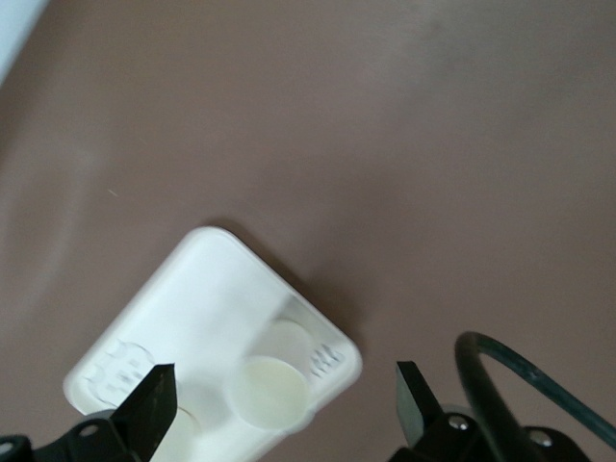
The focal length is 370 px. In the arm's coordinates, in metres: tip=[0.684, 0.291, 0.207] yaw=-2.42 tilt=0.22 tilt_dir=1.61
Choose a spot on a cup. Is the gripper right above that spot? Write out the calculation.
Cup: at (268, 387)
Where the gripper would land: (326, 235)
Error right in the image ≈ -0.043 m
Error up in the image ≈ -0.114 m
Image right, in the arm's axes = (cos(yaw), sin(yaw)) = (cos(-2.42), sin(-2.42)) = (-0.751, -0.661)
Image up, in the arm's axes = (-sin(yaw), cos(yaw)) = (0.661, -0.751)
Move = error right × image right + error up × image up = -0.043 × (-0.751, -0.661) + (-0.114) × (0.661, -0.751) = (-0.043, 0.114) m
New position = tip + move = (0.684, 0.291) + (-0.043, 0.114) = (0.641, 0.405) m
Distance to move = √((-0.043)² + 0.114²) = 0.122 m
Lined up (within 0.02 m)? 0.122 ≥ 0.02, so no
